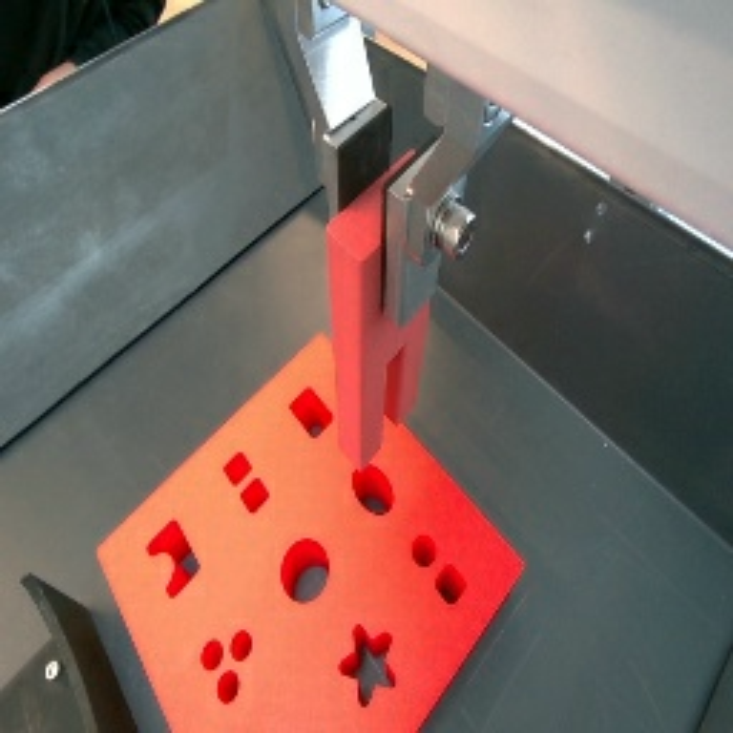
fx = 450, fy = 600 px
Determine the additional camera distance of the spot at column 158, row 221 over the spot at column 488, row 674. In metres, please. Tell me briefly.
Approximately 0.167 m.
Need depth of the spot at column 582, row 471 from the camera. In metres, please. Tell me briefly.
Estimated at 0.397 m.
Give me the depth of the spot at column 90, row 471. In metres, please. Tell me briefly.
That's 0.425 m.
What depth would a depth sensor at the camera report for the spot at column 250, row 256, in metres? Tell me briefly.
Approximately 0.541 m.
